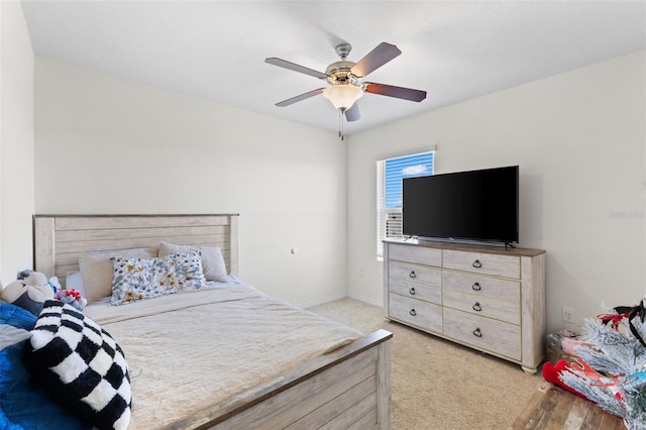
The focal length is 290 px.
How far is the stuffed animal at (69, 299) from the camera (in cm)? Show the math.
Edges: (57, 290), (87, 304)
Real size ≈ 20.1 cm
Apparent size = sqrt((87 - 57)^2 + (304 - 290)^2) = 33 px
Depth = focal length * real size / apparent size = 290 * 20.1 / 33 = 176.6 cm
